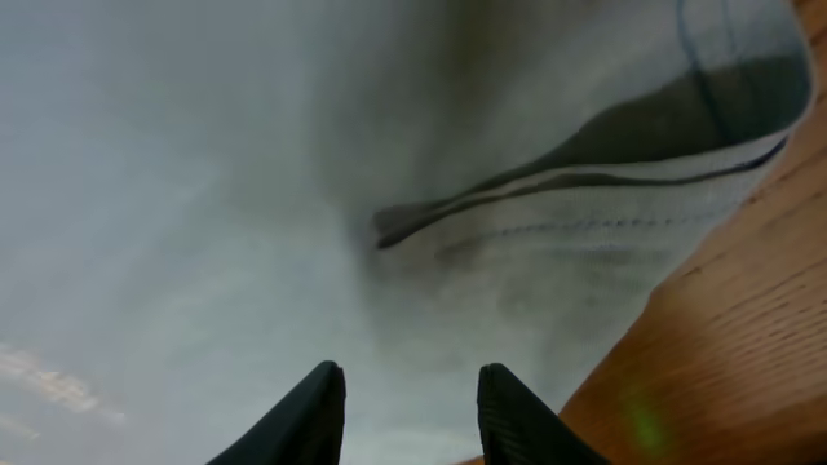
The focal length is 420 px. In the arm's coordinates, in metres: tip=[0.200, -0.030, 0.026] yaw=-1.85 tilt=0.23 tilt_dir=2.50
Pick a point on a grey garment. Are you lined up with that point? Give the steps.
Grey garment: pixel (222, 124)
Going straight down, the gripper lands at: (420, 279)
Error right in the picture ≈ -0.048 m
Error up in the picture ≈ 0.044 m
Picture right, in the arm's axes = (cos(yaw), sin(yaw)) = (cos(-1.85), sin(-1.85)) = (-0.276, -0.961)
Picture up, in the arm's axes = (-sin(yaw), cos(yaw)) = (0.961, -0.276)
Move = error right × picture right + error up × picture up = -0.048 × (-0.276, -0.961) + 0.044 × (0.961, -0.276) = (0.056, 0.034) m
Goal = tip + move = (0.200, -0.030) + (0.056, 0.034) = (0.256, 0.004) m
Distance to move = √(0.056² + 0.034²) = 0.066 m
Lined up (within 0.02 m)? 0.066 ≥ 0.02, so no
